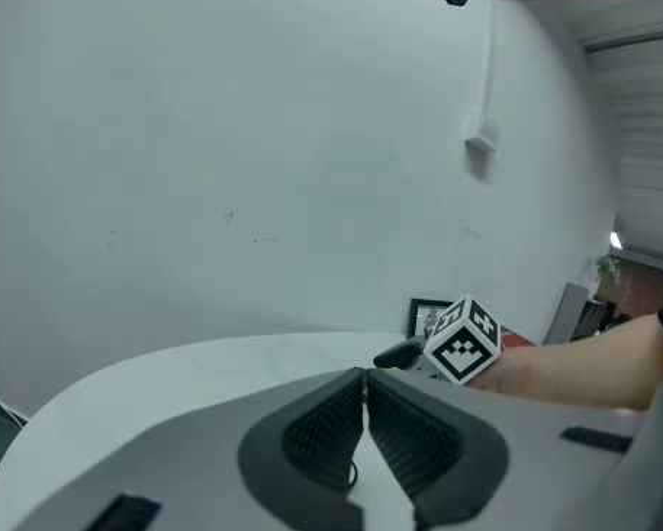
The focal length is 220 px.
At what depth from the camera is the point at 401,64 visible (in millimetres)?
371

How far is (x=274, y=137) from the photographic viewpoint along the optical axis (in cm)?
37.3

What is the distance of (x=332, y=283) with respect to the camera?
47.6 centimetres

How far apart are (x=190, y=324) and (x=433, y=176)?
636mm

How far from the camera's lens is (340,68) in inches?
13.96

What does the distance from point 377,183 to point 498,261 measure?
0.493 m

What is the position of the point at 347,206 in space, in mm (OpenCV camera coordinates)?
(32, -121, 439)

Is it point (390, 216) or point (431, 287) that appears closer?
point (390, 216)

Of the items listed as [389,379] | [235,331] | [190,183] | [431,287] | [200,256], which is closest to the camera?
[389,379]

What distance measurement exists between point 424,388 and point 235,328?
448 millimetres

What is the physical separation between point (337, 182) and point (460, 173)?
32.9 cm

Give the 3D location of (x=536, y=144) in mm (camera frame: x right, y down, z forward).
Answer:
(701, -432, 509)

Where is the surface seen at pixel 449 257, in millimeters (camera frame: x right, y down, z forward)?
(313, -22, 533)

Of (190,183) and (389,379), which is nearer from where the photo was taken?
(389,379)

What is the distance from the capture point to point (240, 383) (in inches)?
11.68

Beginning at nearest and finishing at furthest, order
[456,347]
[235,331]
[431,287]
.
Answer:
[456,347], [235,331], [431,287]

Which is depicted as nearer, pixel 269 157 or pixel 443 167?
pixel 269 157

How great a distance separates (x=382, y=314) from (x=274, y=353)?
275mm

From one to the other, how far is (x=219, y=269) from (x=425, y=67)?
648 millimetres

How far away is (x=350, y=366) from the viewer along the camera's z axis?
0.391 meters

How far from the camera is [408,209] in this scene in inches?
18.54

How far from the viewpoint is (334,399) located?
8.2 centimetres

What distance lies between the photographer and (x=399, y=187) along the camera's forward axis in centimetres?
45.2
